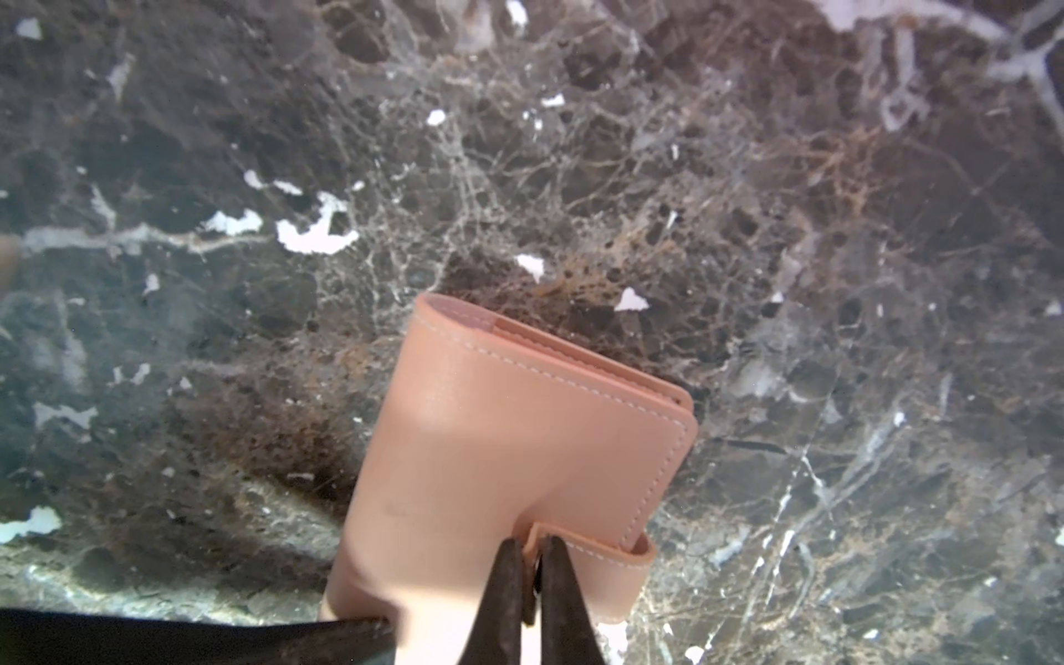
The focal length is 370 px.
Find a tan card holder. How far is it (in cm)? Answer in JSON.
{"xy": [507, 438], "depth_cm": 8.7}
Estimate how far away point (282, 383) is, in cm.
10.6
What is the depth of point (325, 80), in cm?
9.1
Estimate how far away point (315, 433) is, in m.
0.109
